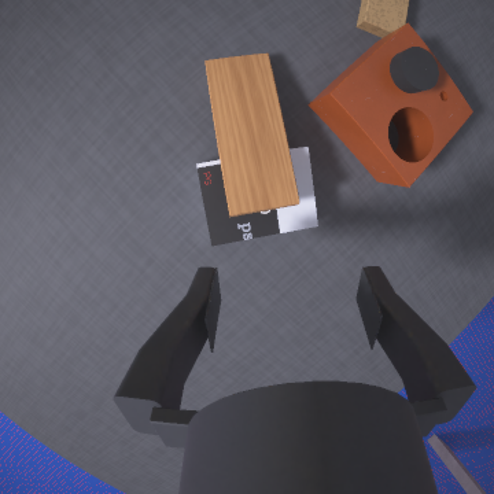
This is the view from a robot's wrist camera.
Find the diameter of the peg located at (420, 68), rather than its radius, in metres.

0.027

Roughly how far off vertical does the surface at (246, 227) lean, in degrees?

90

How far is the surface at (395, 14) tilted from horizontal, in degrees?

0

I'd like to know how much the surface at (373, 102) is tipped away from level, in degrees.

0

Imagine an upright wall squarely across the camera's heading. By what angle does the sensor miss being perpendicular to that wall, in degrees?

16

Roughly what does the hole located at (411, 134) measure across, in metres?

0.034

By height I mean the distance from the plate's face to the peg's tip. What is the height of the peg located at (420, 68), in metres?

0.014

